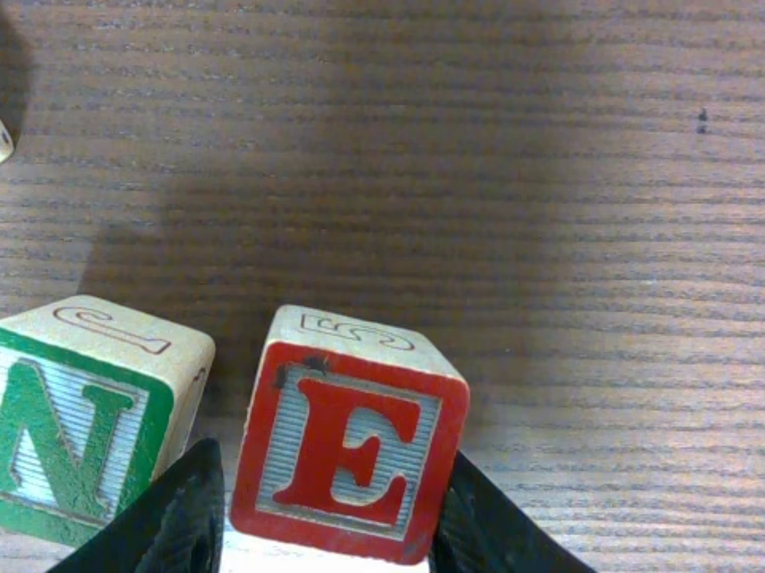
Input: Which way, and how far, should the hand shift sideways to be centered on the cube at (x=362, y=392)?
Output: right: 7 mm
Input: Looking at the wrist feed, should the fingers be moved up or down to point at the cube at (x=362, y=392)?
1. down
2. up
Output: 2.
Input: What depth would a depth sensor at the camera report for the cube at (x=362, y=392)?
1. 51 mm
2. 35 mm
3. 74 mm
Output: 3.
